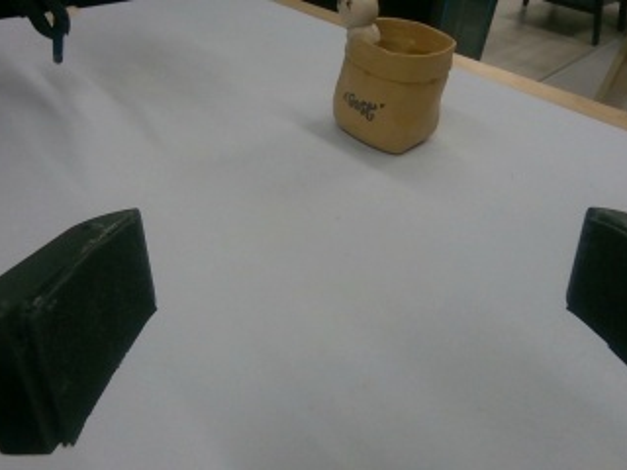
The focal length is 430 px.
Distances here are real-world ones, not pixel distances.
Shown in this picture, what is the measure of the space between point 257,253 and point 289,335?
0.058 meters

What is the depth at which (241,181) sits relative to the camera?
0.296 meters

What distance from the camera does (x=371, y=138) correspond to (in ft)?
1.060

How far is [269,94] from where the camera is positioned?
1.312ft

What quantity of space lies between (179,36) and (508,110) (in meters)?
0.385

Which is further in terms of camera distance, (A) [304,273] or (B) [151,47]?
(B) [151,47]

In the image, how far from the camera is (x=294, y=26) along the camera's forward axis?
0.560 meters

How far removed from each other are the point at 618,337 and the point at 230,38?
20.86 inches

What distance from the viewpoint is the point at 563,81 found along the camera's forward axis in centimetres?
224.7

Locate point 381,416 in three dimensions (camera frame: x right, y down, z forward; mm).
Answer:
(28, 75, 176)

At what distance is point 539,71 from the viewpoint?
2353 millimetres

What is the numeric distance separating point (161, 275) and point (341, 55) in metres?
0.357

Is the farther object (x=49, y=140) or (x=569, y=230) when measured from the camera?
(x=49, y=140)

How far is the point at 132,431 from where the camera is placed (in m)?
0.169

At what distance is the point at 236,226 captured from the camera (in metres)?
0.260

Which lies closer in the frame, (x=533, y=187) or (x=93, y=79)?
(x=533, y=187)

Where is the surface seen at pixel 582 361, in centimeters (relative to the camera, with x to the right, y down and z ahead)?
(12.9, 6.0, 19.7)

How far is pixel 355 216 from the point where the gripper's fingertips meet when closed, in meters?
0.161

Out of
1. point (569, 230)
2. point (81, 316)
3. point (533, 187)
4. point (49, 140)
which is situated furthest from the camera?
point (49, 140)

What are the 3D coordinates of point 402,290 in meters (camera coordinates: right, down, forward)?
(0.048, 0.030, 0.226)

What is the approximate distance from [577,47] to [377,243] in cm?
320.5

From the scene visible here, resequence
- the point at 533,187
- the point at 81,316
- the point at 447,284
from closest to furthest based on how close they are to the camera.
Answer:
the point at 81,316
the point at 447,284
the point at 533,187

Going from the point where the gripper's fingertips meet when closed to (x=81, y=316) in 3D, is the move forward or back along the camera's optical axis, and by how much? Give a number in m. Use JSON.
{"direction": "back", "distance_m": 0.045}

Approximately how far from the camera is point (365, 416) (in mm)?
175

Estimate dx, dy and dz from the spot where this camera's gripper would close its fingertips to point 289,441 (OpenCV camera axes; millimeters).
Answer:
(-23, 75, 55)

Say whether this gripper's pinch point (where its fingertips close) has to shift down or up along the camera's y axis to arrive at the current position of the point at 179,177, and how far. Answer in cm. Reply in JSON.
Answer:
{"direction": "up", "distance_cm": 4.6}

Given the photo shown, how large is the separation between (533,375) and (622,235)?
140 mm
